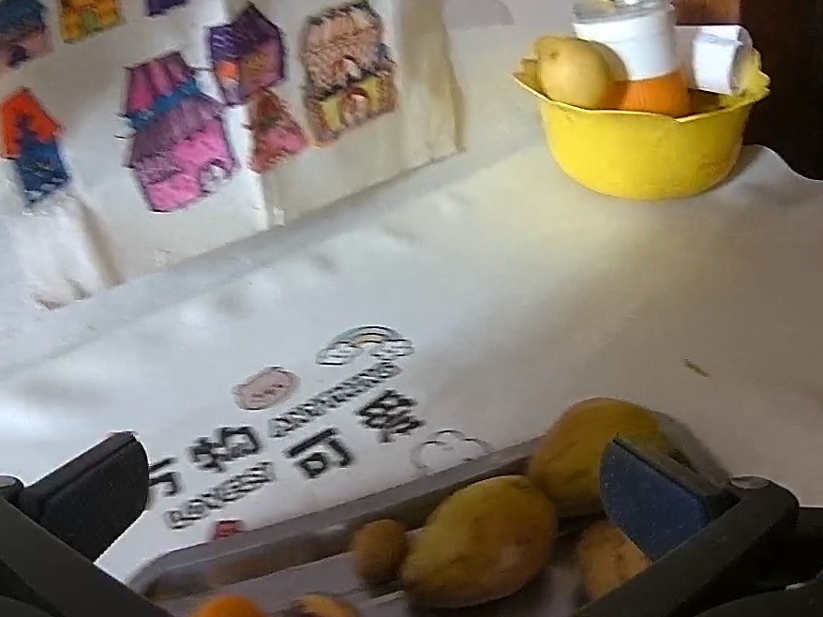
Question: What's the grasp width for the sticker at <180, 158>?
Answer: Around 68 mm

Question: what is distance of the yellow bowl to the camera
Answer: Around 502 mm

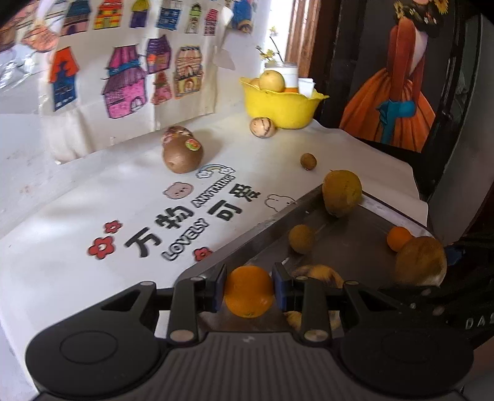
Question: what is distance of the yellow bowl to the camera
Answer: Around 462 mm

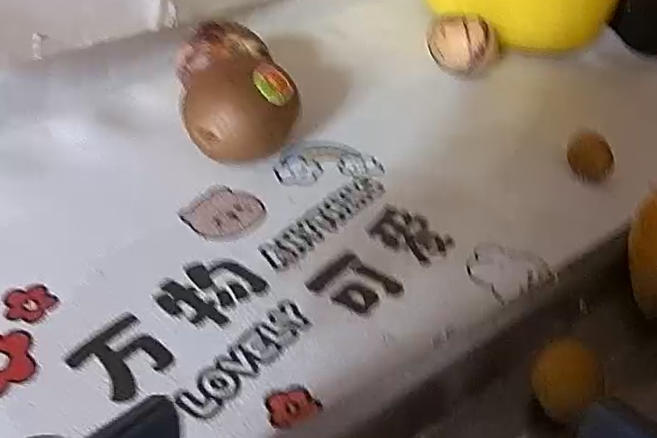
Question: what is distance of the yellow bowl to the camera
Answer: Around 481 mm

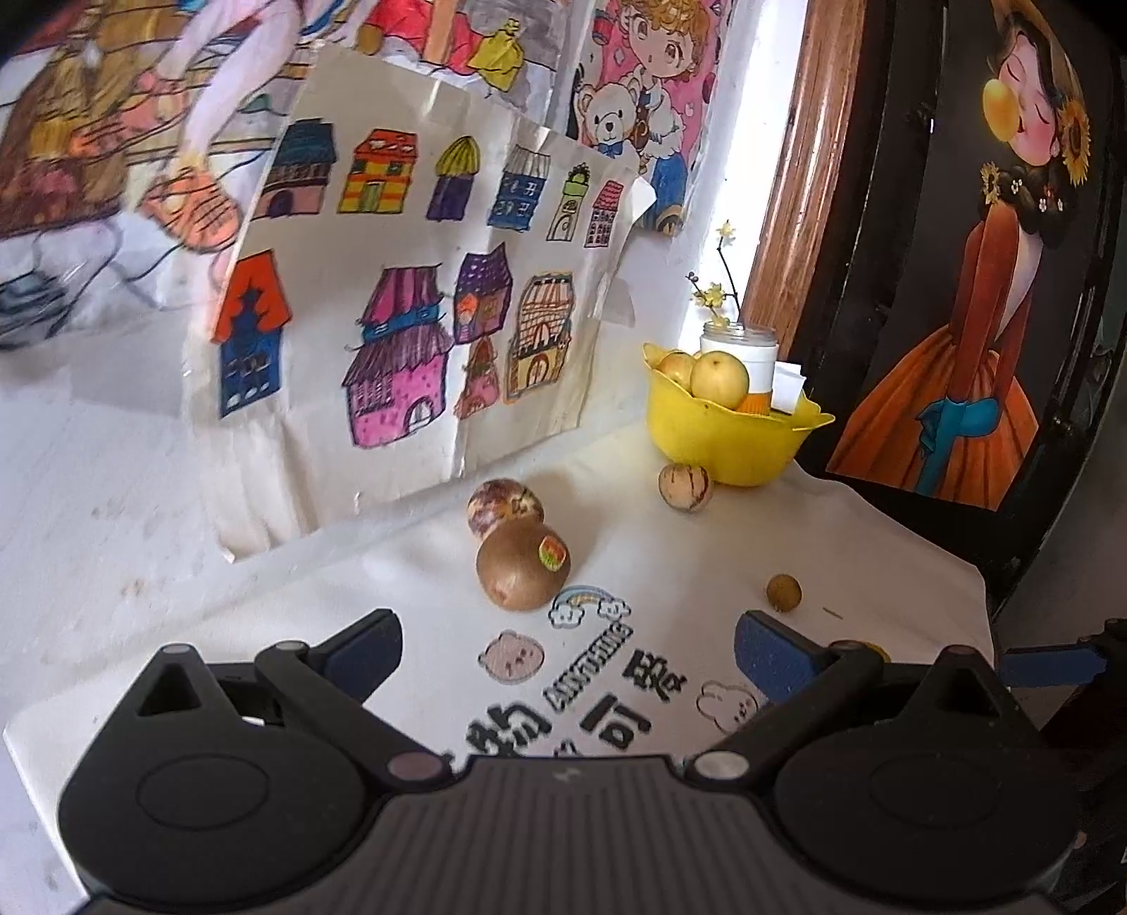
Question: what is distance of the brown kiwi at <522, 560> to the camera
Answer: Around 304 mm

